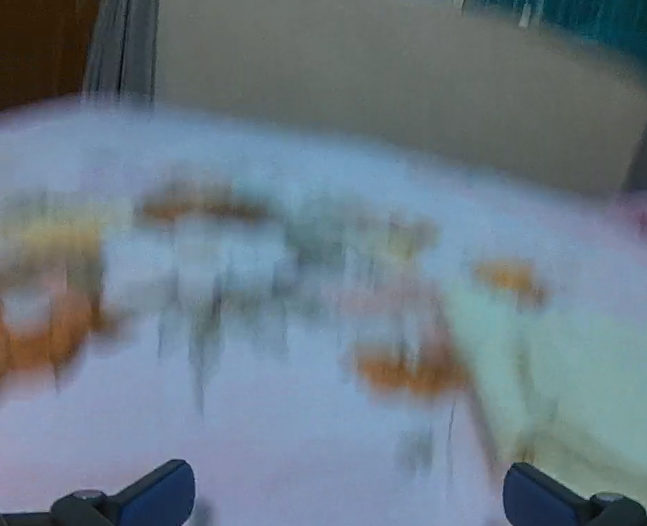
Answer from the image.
Q: What's the range from the camera to pixel (x=601, y=135)?
a: 0.775 m b: 0.202 m c: 1.517 m d: 0.396 m
A: c
Q: depth of pixel (x=253, y=395)
a: 0.450 m b: 0.903 m c: 0.111 m d: 0.224 m
A: d
Q: What distance separates pixel (x=562, y=244) from the camera?
a: 0.585 m b: 0.399 m c: 0.272 m
A: a
